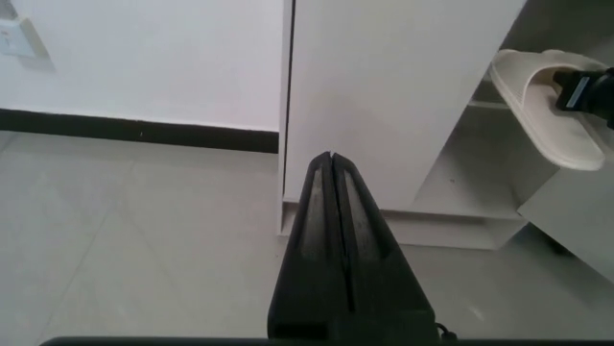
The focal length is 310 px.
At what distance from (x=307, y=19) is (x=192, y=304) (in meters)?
0.345

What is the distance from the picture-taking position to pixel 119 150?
523 mm

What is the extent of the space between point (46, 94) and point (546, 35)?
2.339ft

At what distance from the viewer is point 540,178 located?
1.221 feet

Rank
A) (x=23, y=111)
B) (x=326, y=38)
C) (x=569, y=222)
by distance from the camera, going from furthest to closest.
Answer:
(x=23, y=111)
(x=569, y=222)
(x=326, y=38)

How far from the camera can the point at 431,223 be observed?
0.484m

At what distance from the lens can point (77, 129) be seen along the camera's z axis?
1.696ft

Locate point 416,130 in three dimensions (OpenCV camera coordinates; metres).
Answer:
(0.111, -0.046, 0.306)

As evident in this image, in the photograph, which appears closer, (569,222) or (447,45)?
(447,45)

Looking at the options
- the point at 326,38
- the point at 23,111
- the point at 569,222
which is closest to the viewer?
the point at 326,38

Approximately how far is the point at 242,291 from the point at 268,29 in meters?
0.343

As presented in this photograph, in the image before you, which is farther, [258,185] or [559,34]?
[258,185]

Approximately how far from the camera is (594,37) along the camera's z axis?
31.9cm

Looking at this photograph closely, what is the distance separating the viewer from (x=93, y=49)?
43.2cm

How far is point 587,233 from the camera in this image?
0.332 meters

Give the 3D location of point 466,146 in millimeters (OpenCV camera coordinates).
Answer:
(248, -46, 473)

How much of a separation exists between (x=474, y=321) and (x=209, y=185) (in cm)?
42.5

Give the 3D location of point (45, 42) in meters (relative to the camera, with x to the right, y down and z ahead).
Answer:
(-0.358, -0.185, 0.427)

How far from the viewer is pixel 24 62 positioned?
1.463 feet

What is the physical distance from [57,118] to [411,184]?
1.828 feet

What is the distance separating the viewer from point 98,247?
419mm

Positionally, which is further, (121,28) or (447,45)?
(121,28)

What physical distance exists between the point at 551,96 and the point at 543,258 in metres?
0.344
